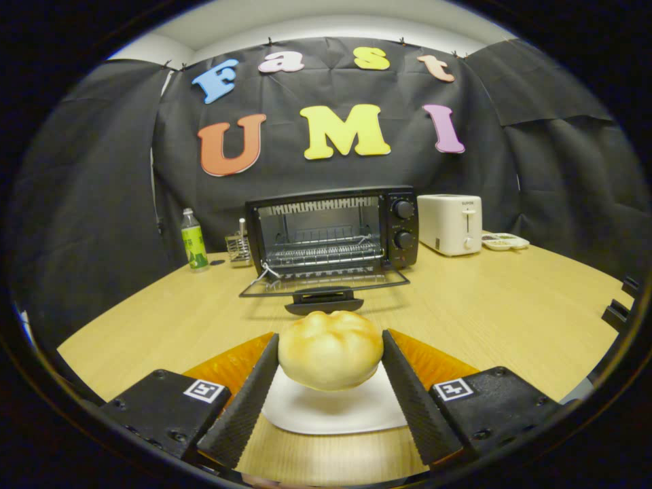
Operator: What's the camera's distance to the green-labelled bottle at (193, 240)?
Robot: The green-labelled bottle at (193, 240) appears at a camera distance of 554mm.
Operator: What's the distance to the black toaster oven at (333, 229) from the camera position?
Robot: Measured from the camera, the black toaster oven at (333, 229) is 654mm away.
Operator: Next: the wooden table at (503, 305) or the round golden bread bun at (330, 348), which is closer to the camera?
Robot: Between the wooden table at (503, 305) and the round golden bread bun at (330, 348), the lens is nearest to the round golden bread bun.
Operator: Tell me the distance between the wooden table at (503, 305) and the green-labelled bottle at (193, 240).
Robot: Between the wooden table at (503, 305) and the green-labelled bottle at (193, 240), the distance is 728mm.
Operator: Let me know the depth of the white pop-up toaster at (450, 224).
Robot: The range from the camera to the white pop-up toaster at (450, 224) is 463mm.
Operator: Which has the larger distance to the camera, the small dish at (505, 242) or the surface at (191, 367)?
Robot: Measured from the camera, the farther of the small dish at (505, 242) and the surface at (191, 367) is the small dish at (505, 242).
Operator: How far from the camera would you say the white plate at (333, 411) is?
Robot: In this image, the depth of the white plate at (333, 411) is roughly 130mm.
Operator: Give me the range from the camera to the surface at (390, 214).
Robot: The surface at (390, 214) appears at a camera distance of 403mm.
